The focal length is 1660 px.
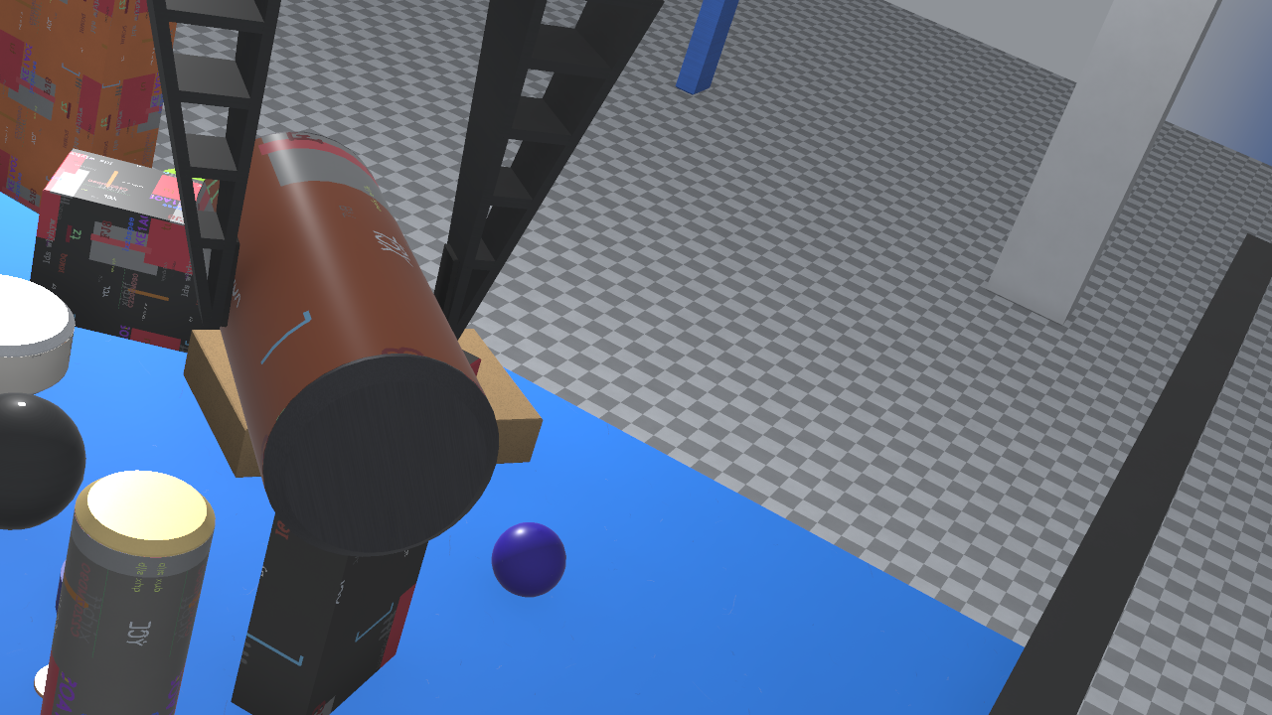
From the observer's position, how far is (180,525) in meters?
0.64

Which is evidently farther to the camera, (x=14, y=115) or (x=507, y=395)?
(x=14, y=115)

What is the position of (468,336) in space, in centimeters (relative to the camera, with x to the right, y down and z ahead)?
(-10.6, -1.4, 104.9)

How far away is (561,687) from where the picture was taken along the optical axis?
0.83m

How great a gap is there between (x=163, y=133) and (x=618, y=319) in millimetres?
851

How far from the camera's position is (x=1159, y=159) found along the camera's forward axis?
4.56 meters

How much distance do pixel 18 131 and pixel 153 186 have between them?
0.494ft

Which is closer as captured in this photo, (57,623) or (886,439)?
(57,623)

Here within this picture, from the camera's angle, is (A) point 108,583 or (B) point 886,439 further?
(B) point 886,439

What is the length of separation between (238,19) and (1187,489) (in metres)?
2.68

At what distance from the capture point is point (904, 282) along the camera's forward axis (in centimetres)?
324.7

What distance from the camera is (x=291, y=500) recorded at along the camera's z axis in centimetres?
36.0

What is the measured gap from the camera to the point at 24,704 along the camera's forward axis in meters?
0.72

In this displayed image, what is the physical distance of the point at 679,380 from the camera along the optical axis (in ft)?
8.59

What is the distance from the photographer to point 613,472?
1023 millimetres

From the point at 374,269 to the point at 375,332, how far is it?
32 mm

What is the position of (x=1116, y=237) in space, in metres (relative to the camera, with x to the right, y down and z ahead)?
(1.122, -0.280, 3.867)
